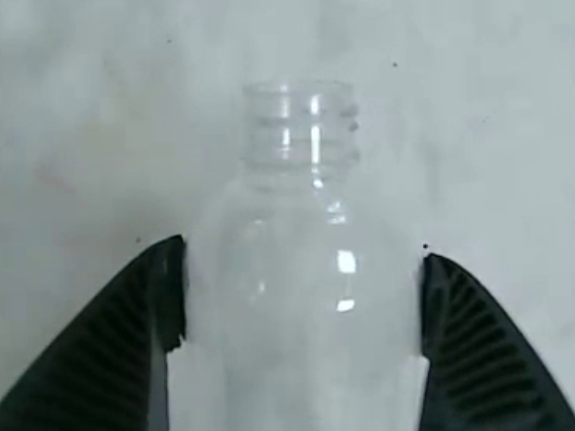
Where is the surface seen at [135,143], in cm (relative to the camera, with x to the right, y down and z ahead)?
(-3.6, -1.7, 16.5)

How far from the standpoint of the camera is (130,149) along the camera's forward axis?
0.165 metres

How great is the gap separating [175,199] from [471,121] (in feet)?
0.257

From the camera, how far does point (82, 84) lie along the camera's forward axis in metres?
0.164

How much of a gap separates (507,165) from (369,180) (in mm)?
38

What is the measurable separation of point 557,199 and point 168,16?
0.360 feet

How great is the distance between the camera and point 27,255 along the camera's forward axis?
160mm

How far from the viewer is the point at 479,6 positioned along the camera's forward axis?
0.597ft

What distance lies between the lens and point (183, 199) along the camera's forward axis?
6.55 inches

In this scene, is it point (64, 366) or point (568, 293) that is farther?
point (568, 293)

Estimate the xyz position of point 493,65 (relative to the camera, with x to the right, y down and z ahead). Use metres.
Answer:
(0.054, -0.039, 0.182)

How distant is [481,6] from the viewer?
18.2cm

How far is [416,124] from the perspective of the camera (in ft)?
0.581

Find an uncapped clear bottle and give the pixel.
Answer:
[299,174]

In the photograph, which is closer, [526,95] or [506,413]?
[506,413]

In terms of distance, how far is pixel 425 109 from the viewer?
0.583 ft

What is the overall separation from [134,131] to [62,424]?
0.087m
